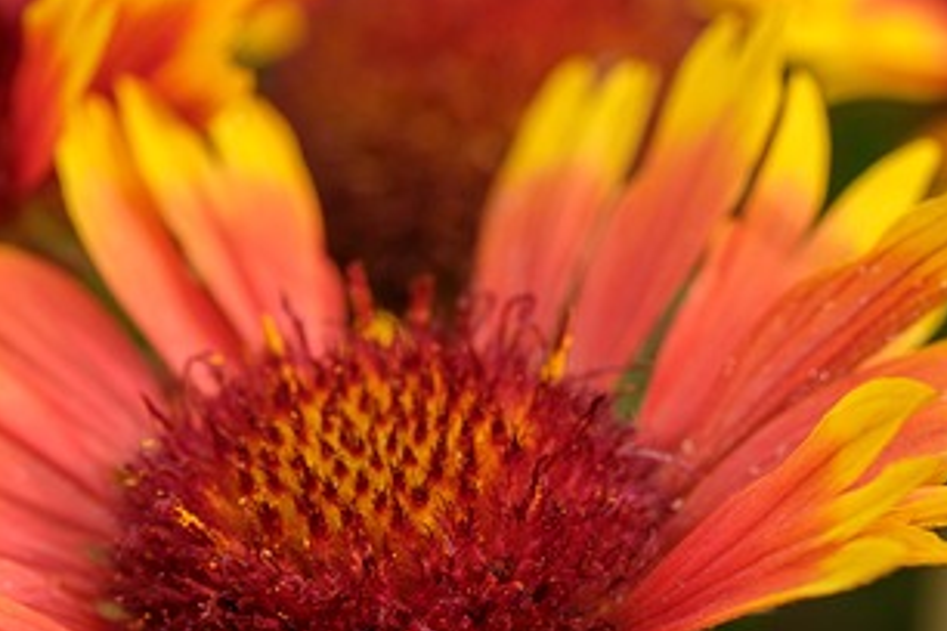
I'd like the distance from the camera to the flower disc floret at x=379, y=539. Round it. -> approx. 8 inches
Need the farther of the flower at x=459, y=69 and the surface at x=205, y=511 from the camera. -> the flower at x=459, y=69
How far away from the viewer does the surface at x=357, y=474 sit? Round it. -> approx. 8 inches
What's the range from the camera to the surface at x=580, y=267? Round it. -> approx. 8 inches
